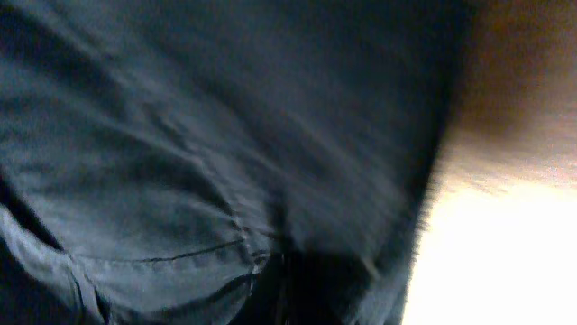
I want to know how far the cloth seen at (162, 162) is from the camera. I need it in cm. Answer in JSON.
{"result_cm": 10.8}
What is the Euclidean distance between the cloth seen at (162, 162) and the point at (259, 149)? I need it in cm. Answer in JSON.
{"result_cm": 4.0}
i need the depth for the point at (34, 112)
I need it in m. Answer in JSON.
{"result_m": 0.123}
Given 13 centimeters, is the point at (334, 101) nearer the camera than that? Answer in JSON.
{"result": true}
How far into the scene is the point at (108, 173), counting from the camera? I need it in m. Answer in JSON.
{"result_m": 0.122}
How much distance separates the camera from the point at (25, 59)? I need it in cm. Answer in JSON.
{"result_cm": 11.1}
